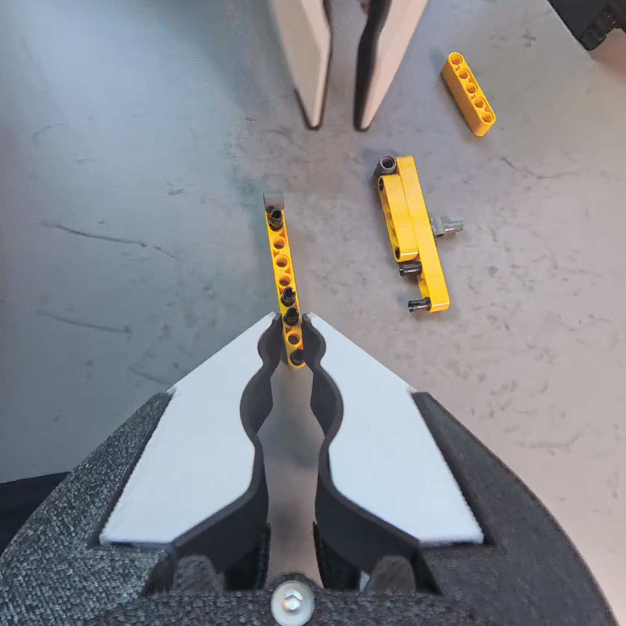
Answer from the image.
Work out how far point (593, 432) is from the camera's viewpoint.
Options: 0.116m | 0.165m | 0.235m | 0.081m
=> 0.165m
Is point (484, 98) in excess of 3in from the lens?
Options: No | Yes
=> Yes
